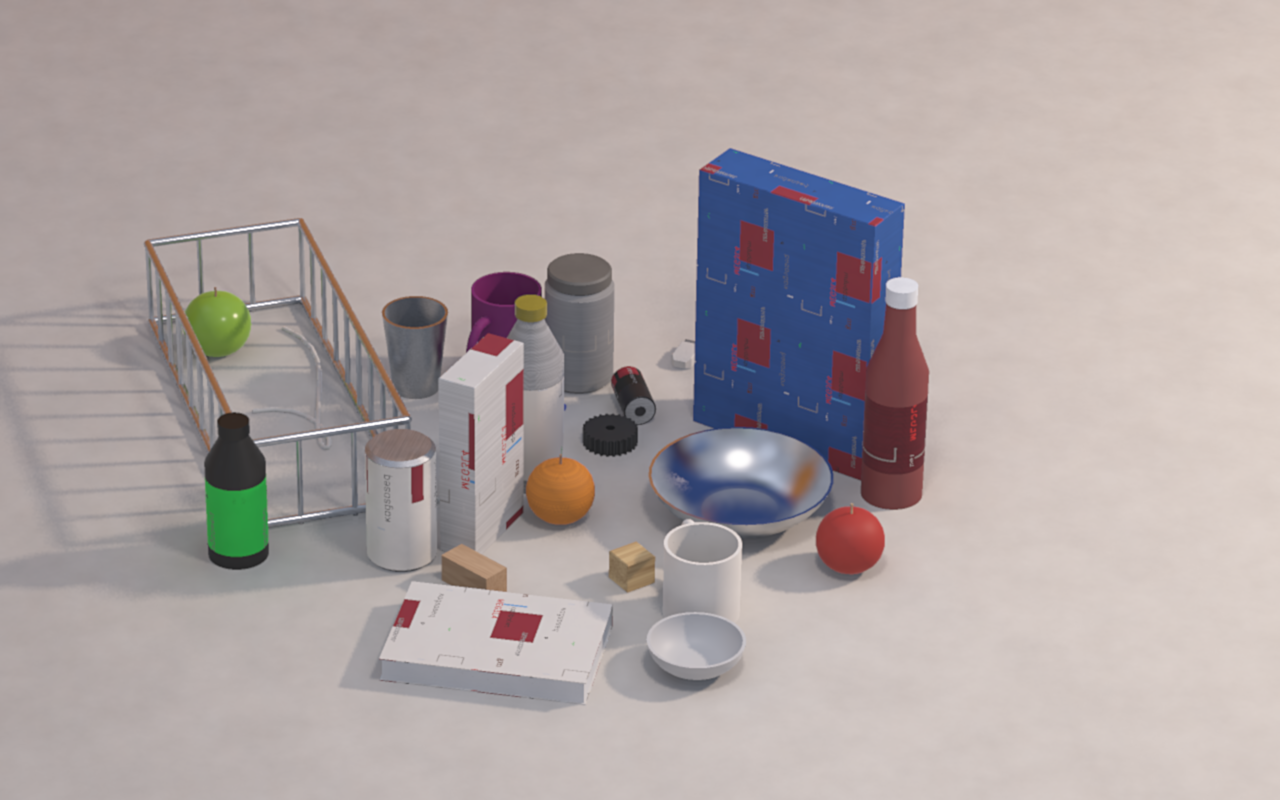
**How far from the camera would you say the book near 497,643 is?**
3.88 meters

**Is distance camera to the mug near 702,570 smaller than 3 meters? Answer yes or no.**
No

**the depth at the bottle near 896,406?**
4.07 meters

